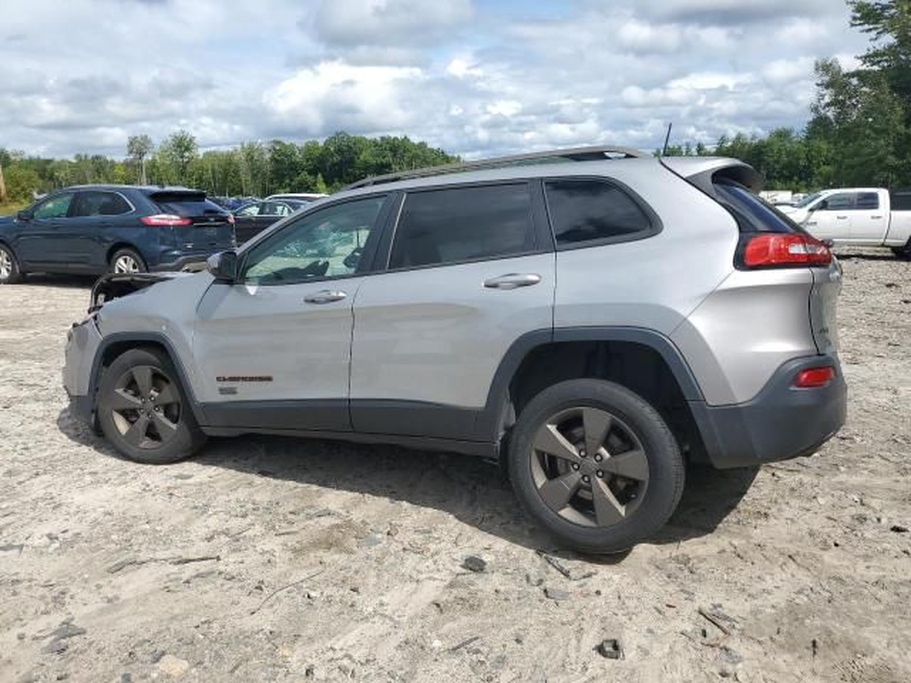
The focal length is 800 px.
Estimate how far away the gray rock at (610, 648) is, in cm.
295.4
